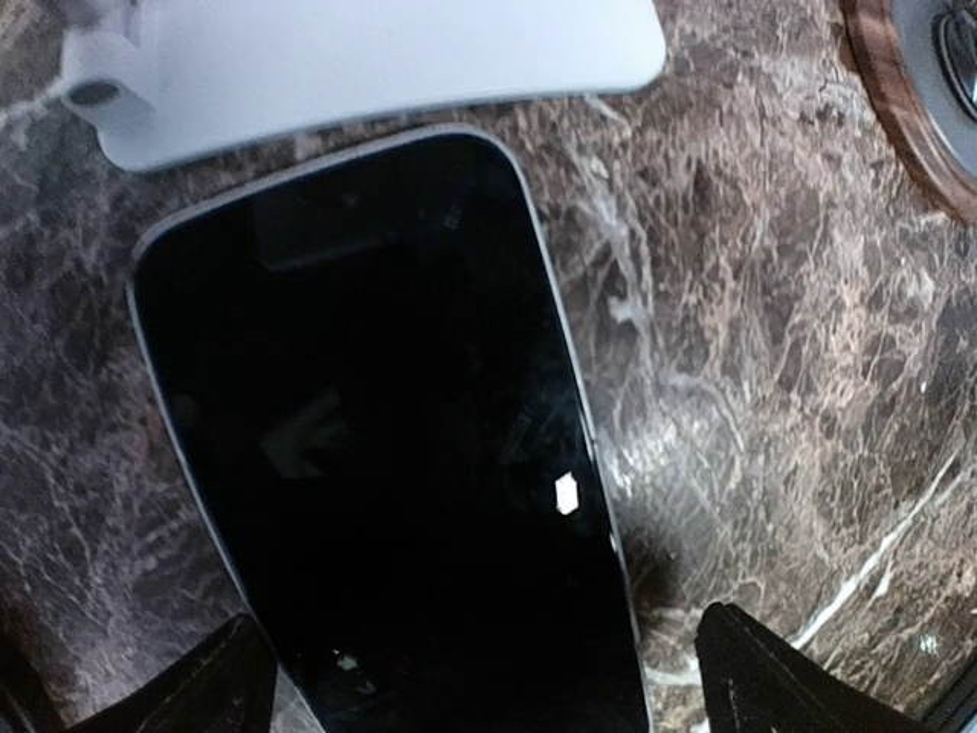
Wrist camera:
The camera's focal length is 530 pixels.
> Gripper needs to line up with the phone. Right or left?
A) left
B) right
A)
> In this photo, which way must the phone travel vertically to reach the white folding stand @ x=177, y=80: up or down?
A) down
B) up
B)
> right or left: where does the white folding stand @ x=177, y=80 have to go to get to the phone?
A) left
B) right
B)
